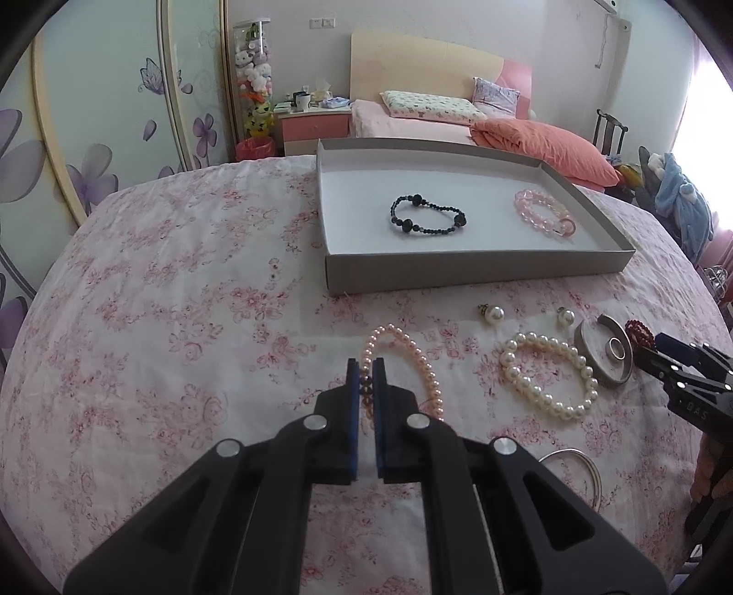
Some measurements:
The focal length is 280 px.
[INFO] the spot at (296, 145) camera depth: 1630 mm
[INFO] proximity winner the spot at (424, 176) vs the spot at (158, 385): The spot at (158, 385)
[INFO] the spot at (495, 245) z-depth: 224 mm
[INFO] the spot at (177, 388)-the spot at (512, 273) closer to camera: The spot at (177, 388)
